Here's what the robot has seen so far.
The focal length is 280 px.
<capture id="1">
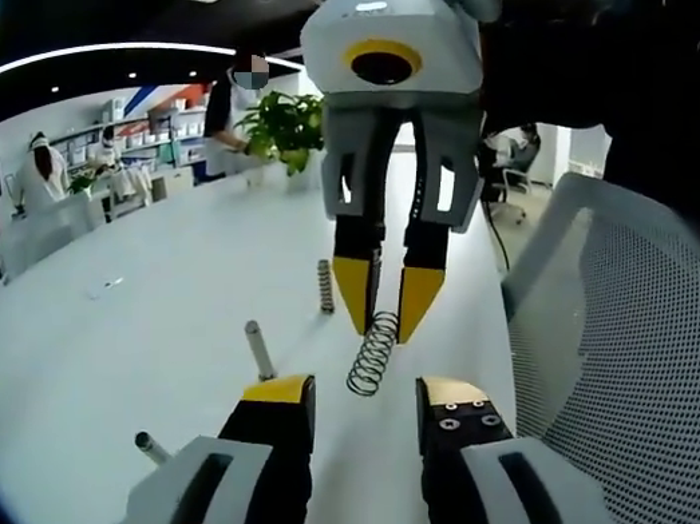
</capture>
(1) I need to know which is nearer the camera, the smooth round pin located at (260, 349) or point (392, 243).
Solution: It looks like the smooth round pin located at (260, 349) is nearer.
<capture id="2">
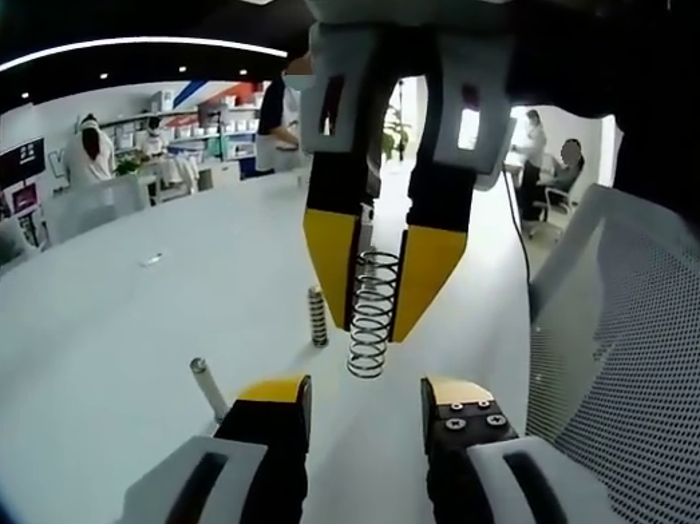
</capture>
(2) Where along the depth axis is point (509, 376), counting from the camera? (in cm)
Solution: I'd say 20.2 cm.
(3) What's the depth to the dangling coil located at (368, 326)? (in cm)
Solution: 11.0 cm.
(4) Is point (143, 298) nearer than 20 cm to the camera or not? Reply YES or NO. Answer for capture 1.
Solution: NO
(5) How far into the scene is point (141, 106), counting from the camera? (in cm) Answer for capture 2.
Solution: Approximately 283.1 cm.
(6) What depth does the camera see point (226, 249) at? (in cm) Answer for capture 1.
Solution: I'd estimate 46.7 cm.
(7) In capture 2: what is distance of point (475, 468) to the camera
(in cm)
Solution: Somewhere near 4.9 cm.
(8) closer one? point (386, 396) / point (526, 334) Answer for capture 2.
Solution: Looks like point (386, 396).
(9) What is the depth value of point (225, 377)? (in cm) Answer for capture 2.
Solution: I'd say 20.9 cm.
